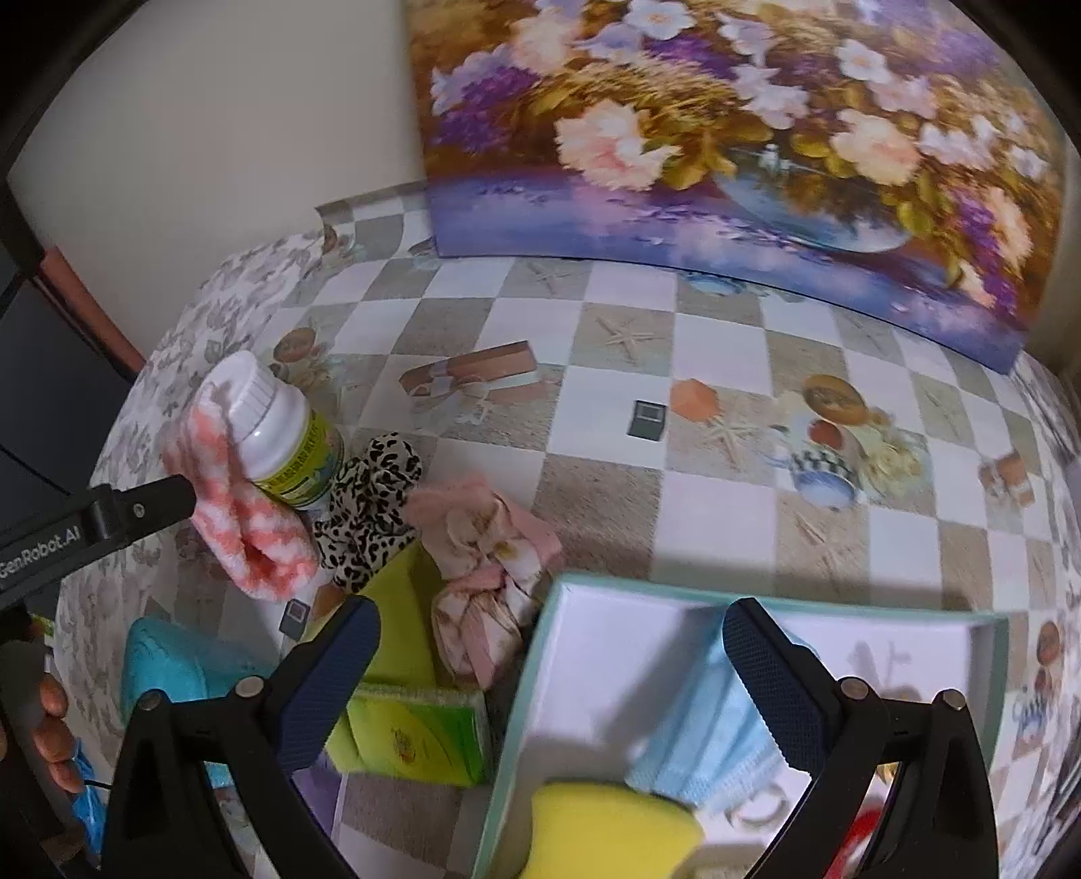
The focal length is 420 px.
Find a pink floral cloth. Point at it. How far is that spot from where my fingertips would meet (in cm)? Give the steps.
Where the fingertips would meet: at (550, 590), depth ≈ 12.9 cm
Pink floral cloth: at (497, 556), depth ≈ 17.7 cm
Ahead = object depth - fingertip depth = 17.7 - 12.9 = 4.8 cm
Right of the fingertips ≈ -2.3 cm
Down from the fingertips ≈ -0.2 cm
Distance = √(ahead² + right² + down²) = √(4.8² + (-2.3)² + (-0.2)²) = 5.3 cm
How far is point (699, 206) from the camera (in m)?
0.239
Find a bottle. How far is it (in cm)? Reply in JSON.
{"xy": [287, 447], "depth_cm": 18.2}
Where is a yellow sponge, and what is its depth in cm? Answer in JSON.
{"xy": [591, 832], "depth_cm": 12.1}
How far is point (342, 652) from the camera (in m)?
0.080
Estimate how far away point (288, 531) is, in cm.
20.2
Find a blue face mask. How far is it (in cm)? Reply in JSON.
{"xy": [711, 752], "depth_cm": 13.1}
